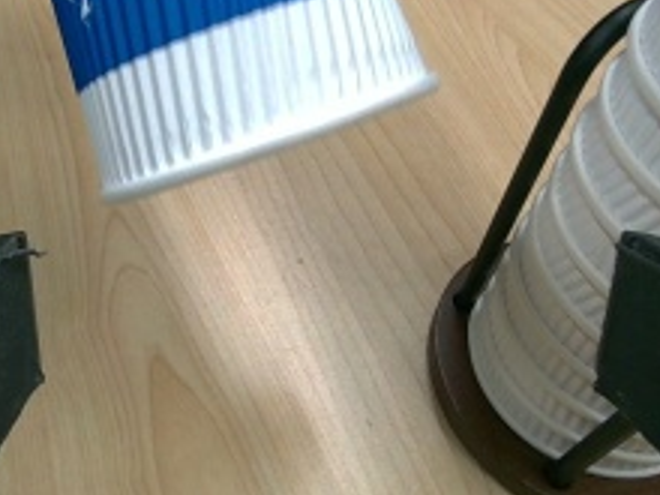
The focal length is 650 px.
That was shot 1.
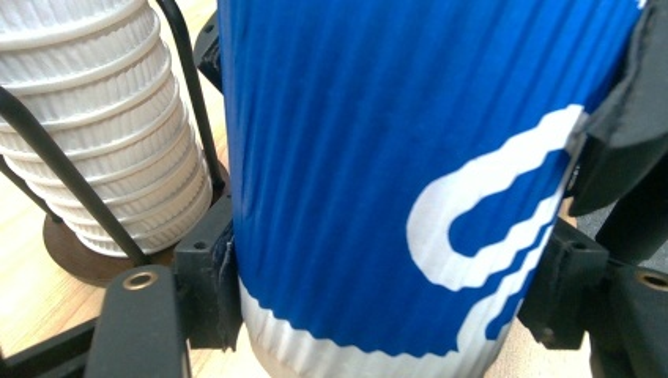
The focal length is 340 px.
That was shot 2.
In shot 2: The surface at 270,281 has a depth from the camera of 2 in.
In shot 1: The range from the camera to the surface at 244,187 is 11 in.
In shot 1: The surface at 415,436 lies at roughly 9 in from the camera.
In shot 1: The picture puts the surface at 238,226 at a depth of 11 in.
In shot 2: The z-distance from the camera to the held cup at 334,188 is 2 in.
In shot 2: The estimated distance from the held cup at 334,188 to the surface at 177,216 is 6 in.
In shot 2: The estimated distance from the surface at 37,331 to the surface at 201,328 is 6 in.
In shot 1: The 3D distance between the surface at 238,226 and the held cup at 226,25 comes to 7 in.
